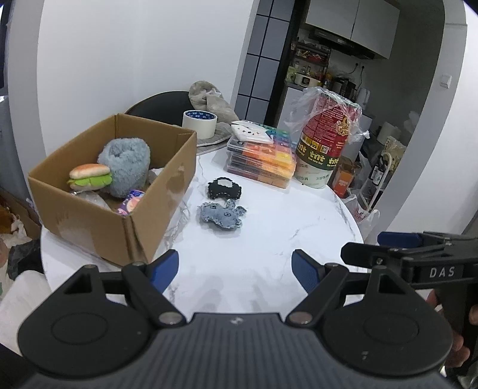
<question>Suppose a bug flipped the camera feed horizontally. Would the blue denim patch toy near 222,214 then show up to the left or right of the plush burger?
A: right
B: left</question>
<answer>B</answer>
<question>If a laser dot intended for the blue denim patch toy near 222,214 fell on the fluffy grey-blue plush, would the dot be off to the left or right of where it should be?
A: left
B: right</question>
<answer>A</answer>
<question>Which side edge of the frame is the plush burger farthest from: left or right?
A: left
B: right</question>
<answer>B</answer>
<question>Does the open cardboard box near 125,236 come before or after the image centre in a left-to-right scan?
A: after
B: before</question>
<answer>B</answer>
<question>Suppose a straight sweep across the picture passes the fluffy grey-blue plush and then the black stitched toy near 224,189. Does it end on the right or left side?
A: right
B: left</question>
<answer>A</answer>
